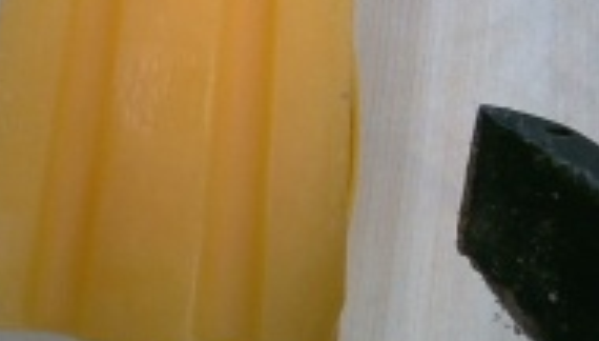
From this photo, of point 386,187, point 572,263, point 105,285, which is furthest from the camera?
point 386,187

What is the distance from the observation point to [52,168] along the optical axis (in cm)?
12.1

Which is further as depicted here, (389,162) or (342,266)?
(389,162)

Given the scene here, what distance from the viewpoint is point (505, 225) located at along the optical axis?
9.7cm

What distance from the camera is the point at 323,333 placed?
0.12 meters

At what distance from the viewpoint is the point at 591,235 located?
0.08 metres

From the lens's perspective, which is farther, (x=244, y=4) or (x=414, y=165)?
(x=414, y=165)

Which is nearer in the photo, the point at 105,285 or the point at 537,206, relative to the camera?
the point at 537,206

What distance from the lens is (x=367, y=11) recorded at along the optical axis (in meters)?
0.23

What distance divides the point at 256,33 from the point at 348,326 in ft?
0.35

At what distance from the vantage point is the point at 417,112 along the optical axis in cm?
22.3

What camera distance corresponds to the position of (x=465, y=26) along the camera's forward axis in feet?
0.76

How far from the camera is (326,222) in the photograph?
0.413 ft

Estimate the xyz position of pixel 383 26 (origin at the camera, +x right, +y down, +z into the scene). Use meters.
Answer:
(0.026, -0.047, 0.227)

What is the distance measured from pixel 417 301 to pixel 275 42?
0.358 feet

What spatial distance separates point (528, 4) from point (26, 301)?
0.18m

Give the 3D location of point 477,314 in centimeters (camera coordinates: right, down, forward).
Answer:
(4.9, 4.0, 21.3)

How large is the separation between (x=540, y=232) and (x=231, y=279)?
53 mm

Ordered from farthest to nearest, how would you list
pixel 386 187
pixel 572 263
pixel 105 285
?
pixel 386 187
pixel 105 285
pixel 572 263

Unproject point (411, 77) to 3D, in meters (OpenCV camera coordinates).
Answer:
(0.034, -0.030, 0.225)

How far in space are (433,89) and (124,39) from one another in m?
0.12

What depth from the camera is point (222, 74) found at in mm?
127

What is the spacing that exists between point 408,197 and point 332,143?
0.307 feet
